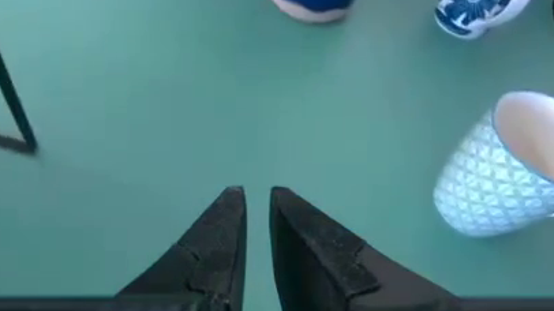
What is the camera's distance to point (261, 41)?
476 millimetres

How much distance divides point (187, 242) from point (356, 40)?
0.470 m

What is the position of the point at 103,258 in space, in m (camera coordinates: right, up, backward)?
(-0.128, -0.076, -0.316)

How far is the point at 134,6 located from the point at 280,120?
21.2 cm

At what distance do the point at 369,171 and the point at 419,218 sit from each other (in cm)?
5.7

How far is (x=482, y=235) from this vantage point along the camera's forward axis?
15.53 inches

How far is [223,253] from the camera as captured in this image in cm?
7.1

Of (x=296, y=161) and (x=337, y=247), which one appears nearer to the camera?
(x=337, y=247)

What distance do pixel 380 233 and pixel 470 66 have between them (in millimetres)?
257

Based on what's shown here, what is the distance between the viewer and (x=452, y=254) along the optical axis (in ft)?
1.266

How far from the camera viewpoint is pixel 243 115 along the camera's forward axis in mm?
417

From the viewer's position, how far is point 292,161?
1.314 ft

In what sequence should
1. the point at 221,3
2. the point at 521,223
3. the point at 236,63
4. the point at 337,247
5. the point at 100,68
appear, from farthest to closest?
the point at 221,3
the point at 236,63
the point at 100,68
the point at 521,223
the point at 337,247

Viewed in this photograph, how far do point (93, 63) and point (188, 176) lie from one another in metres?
0.157

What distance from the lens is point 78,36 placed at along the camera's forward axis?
0.425 meters

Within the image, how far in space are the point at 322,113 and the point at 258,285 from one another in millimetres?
182

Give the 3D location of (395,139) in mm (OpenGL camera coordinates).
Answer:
(111, 16, -440)

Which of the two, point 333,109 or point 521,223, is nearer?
point 521,223

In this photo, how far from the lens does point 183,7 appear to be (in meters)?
0.481

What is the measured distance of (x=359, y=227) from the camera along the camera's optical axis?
14.94 inches

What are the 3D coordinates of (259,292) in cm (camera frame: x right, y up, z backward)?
(-1.4, -10.0, -33.1)

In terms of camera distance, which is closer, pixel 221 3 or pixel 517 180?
pixel 517 180

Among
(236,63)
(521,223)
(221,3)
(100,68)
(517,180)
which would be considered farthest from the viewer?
(221,3)
